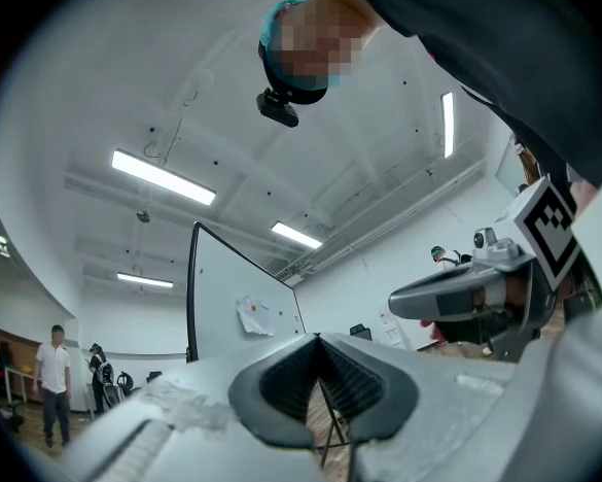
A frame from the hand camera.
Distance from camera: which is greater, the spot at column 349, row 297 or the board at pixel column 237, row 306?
spot at column 349, row 297

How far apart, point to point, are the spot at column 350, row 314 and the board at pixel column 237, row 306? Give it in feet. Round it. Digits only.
12

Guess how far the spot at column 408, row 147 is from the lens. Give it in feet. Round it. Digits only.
9

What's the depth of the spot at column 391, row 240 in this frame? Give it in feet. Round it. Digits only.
11

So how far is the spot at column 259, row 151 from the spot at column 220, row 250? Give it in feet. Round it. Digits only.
7

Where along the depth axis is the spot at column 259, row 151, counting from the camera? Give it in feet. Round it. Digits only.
7

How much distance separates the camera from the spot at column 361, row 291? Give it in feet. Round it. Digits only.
11

